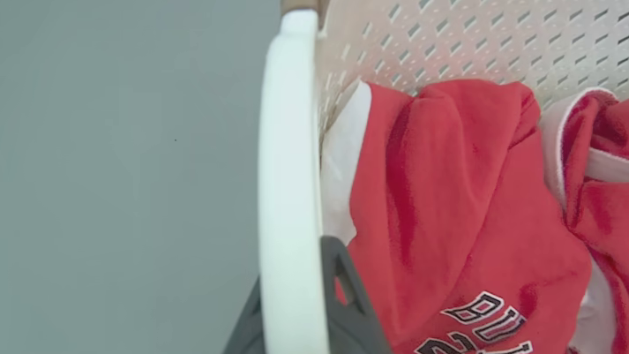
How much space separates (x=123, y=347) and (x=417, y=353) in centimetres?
15.0

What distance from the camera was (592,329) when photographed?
175 mm

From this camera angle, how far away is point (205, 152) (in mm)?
246

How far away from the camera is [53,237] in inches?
8.69

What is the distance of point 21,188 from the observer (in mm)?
226

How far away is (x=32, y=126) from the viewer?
0.235 metres

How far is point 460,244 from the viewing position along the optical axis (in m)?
0.150

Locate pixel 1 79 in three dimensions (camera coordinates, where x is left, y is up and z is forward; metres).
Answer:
(0.176, 0.055, 0.240)

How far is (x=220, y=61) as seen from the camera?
262mm

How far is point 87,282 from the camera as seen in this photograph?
8.56 inches

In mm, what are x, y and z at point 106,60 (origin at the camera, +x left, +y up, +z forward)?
(120, 67, 252)

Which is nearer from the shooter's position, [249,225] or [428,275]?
[428,275]

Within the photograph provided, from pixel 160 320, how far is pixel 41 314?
0.062 metres

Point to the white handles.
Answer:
[284, 164]

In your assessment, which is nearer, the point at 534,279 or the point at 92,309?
the point at 534,279

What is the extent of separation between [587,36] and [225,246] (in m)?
0.206

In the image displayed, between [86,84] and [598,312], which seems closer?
[598,312]

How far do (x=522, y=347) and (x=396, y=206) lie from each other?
0.070 meters
